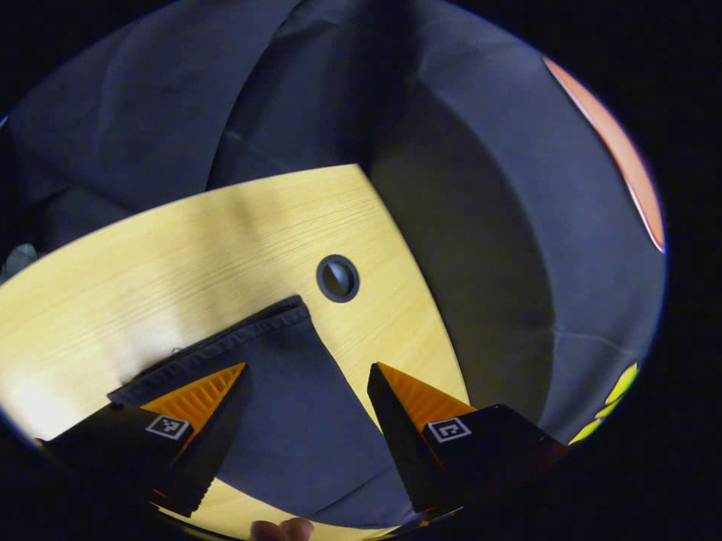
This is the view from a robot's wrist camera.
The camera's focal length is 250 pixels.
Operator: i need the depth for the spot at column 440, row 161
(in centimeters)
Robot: 25.1
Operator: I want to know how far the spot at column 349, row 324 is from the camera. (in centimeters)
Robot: 29.1
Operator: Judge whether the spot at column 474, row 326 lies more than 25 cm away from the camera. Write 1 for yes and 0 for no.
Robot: 1
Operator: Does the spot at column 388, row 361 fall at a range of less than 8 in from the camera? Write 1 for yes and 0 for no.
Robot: 0
